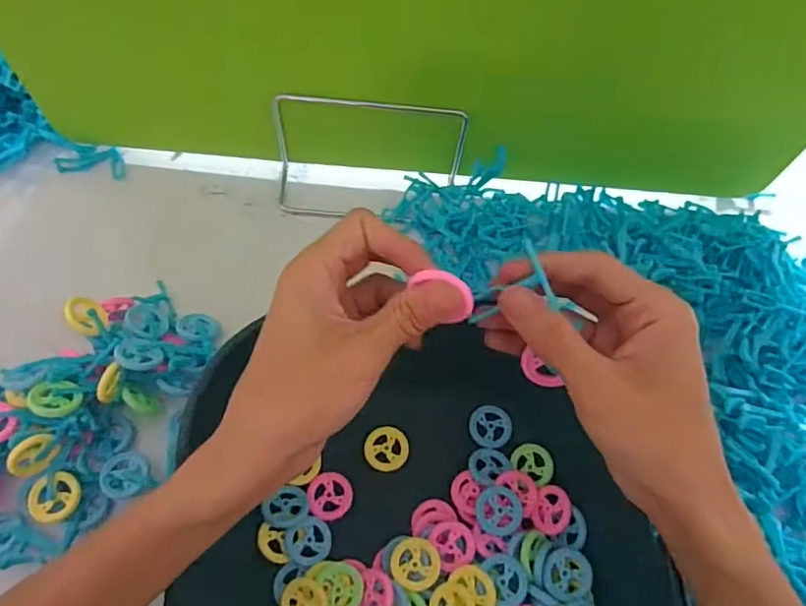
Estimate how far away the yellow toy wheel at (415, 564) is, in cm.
35.1
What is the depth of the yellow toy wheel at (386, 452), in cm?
39.7
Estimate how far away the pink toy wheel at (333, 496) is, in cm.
37.9
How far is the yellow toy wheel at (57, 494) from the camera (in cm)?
35.9
